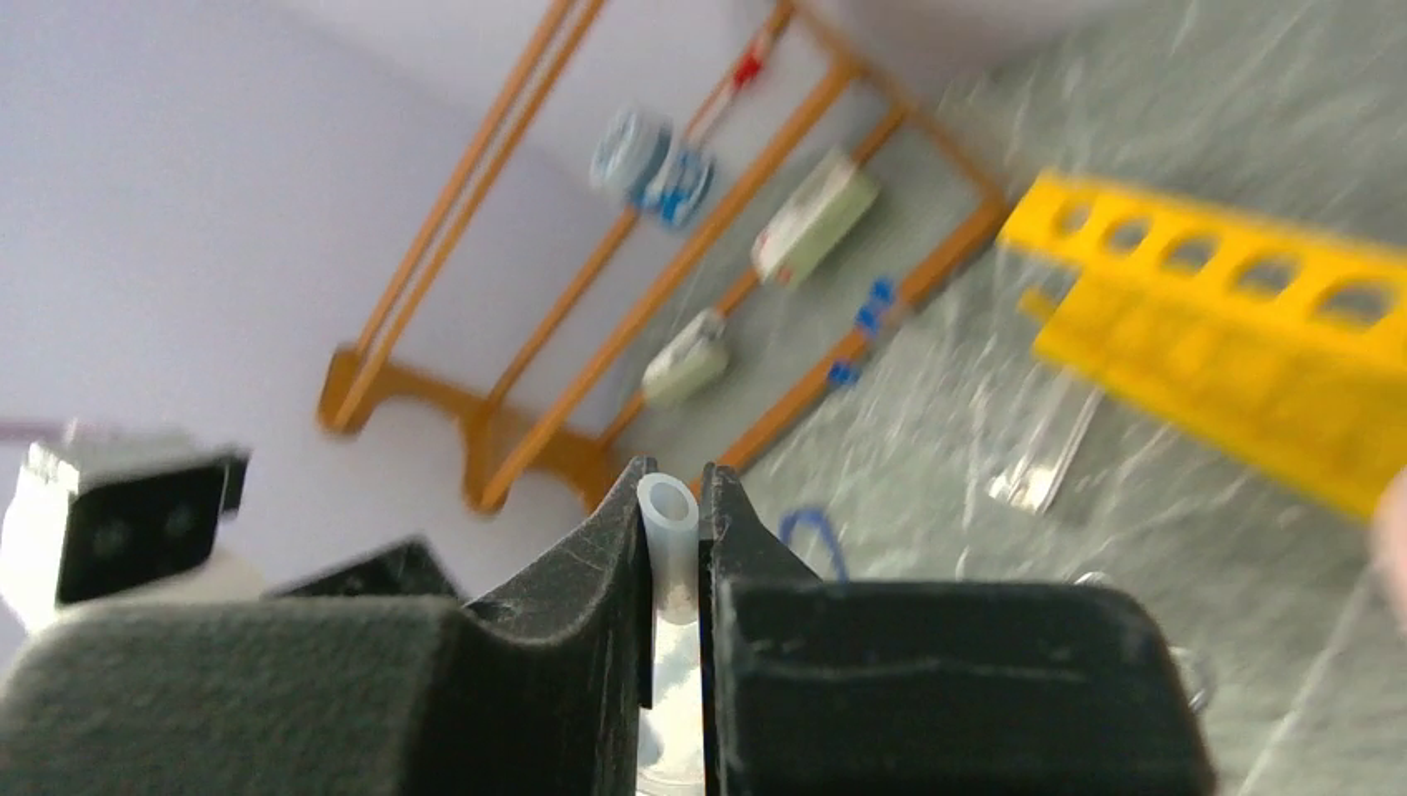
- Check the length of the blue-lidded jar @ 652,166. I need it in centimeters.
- Approx. 8.3 centimetres.
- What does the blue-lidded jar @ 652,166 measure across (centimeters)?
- Approx. 5.8 centimetres.
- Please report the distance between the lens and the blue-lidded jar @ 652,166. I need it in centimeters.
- Approx. 50.4 centimetres.
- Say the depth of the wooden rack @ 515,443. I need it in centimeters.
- Approx. 67.4 centimetres.
